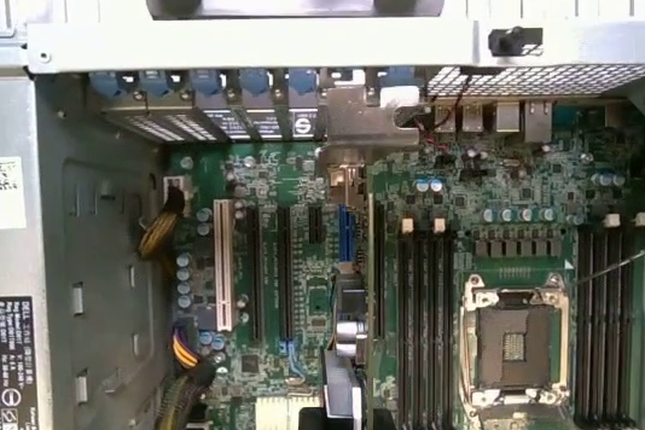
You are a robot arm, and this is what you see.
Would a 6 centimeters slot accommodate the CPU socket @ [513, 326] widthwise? No.
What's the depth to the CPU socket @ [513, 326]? Somewhere near 12.8 inches.
